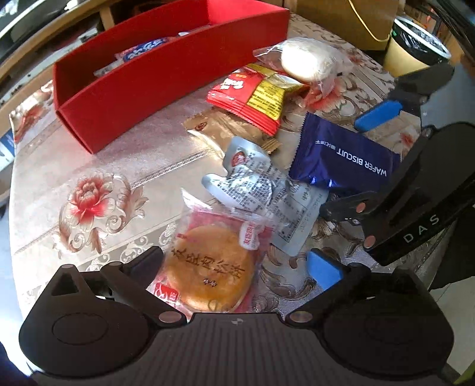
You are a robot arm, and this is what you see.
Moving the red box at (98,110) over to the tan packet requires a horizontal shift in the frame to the right.
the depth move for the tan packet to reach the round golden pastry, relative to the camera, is closer
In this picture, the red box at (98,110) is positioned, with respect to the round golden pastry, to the left.
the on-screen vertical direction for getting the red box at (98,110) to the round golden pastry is down
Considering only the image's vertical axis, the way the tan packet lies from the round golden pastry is up.
